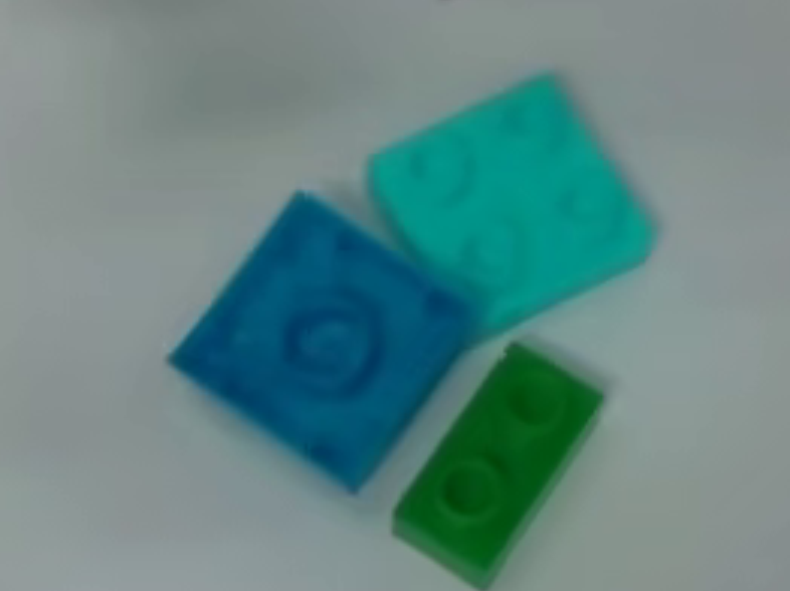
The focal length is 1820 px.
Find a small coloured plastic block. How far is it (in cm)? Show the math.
Pixel: (396, 372)
Opposite edges: (235, 271), (417, 405)
Apparent size = √((417 − 235)² + (405 − 271)²) = 226 px
Actual size ≈ 3.2 cm
Distance from the camera = focal length × actual size / apparent size = 1820 × 3.2 / 226 = 25.8 cm
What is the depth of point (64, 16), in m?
0.286
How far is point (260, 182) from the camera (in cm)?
27.4
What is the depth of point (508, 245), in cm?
26.0
